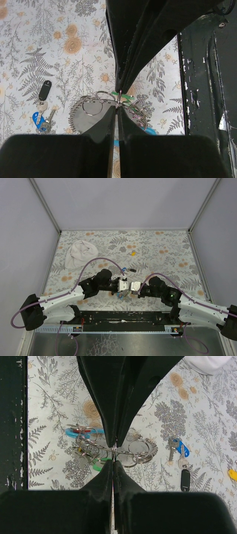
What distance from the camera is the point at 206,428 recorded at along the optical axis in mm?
406

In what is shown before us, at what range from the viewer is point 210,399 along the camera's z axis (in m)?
0.438

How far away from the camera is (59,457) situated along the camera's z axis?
0.269m

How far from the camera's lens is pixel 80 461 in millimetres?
280

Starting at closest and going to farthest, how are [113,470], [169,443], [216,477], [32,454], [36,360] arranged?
[113,470] < [32,454] < [36,360] < [169,443] < [216,477]

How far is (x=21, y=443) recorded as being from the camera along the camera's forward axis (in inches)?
9.97

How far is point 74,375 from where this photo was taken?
314 millimetres

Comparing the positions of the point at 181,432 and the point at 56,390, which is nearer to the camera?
the point at 56,390

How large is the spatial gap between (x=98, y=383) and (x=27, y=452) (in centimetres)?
21.8

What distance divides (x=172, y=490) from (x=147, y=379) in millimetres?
288

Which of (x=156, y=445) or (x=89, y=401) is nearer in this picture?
(x=89, y=401)

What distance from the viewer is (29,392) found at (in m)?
0.276

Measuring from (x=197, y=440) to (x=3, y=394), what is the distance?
400mm

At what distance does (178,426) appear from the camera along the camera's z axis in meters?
0.376

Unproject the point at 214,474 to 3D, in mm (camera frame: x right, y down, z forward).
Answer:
(221, 68, 381)

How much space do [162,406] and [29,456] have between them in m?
0.289

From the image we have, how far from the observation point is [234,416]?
0.456 metres

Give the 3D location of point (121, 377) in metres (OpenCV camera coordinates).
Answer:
(0.002, -0.037, 0.089)

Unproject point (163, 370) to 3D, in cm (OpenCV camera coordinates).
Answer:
(2.4, -3.9, 8.6)

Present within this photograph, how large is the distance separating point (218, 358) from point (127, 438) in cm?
33.4

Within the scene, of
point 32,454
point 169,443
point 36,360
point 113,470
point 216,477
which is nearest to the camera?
point 113,470

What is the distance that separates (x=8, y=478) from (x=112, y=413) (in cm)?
21.2
